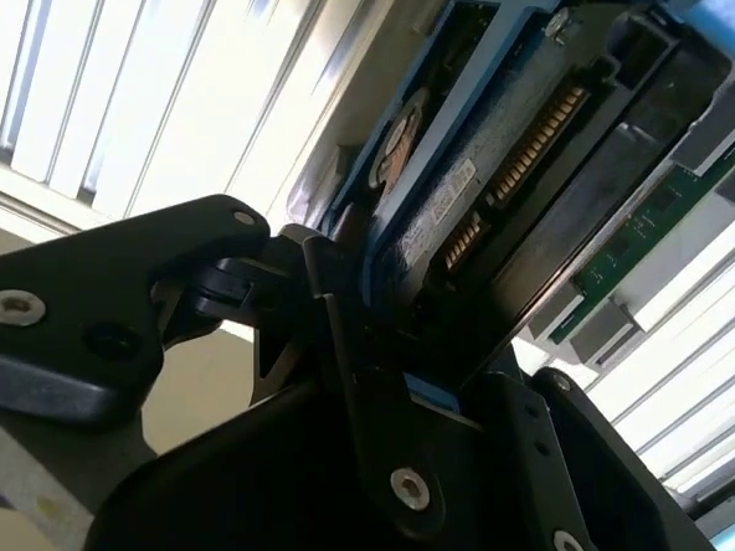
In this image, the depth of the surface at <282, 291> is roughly 0.11 metres.
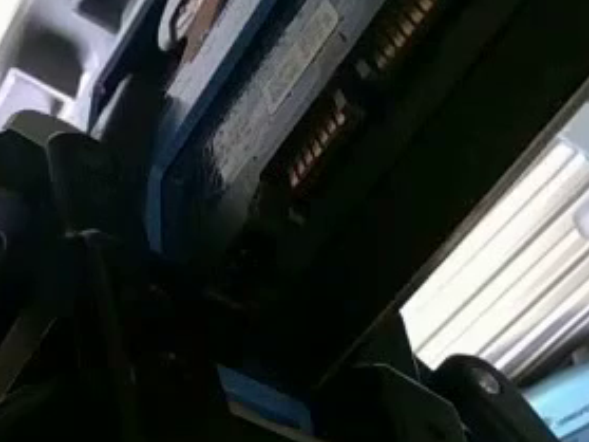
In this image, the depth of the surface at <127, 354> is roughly 0.08 metres.
